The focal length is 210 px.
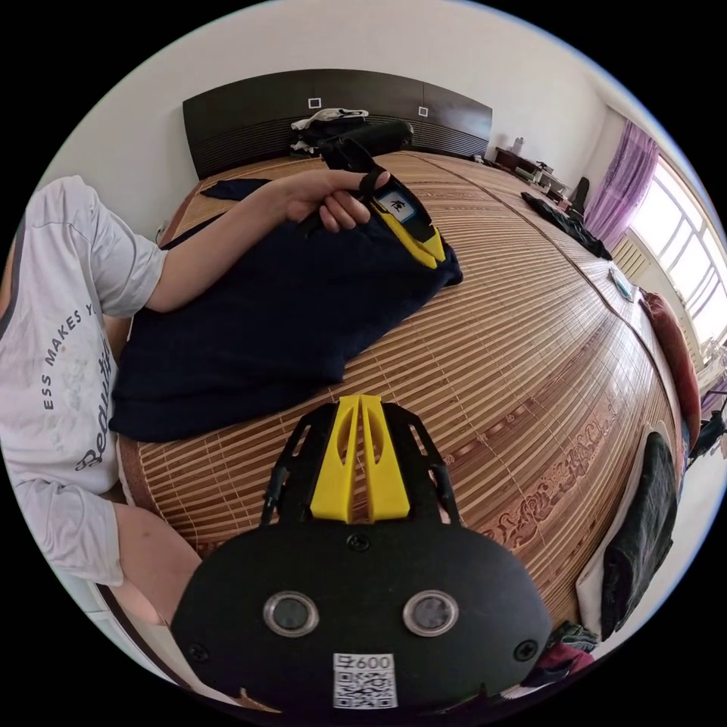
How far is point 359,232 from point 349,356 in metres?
0.288

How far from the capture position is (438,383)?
254mm

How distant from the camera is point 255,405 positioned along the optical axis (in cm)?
23.0

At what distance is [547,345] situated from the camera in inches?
11.32

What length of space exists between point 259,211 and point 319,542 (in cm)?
35.2

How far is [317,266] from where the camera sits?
33.1 cm

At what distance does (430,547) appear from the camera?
1.64 inches

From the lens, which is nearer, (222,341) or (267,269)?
(222,341)

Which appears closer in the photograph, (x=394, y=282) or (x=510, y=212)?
(x=394, y=282)

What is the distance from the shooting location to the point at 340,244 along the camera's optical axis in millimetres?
359

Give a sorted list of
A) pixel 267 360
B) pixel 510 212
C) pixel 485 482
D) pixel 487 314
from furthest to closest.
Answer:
pixel 510 212 > pixel 487 314 > pixel 267 360 > pixel 485 482

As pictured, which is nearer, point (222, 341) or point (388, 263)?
point (222, 341)

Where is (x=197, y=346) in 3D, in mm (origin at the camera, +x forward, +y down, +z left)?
(259, -39, 248)

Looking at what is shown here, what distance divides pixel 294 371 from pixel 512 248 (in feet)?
1.903

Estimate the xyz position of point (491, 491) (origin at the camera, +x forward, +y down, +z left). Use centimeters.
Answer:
(18.1, 12.5, -13.4)

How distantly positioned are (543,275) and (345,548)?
24.60 inches

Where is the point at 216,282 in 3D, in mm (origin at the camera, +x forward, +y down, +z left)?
(312, -162, 266)

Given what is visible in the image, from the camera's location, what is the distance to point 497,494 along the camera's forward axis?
0.177m

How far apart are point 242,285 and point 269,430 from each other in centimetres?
24.9

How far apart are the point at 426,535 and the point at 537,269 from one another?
616 mm

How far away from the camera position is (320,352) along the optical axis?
258mm

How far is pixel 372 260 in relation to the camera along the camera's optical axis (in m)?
0.341

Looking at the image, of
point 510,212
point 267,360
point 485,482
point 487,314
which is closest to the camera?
point 485,482
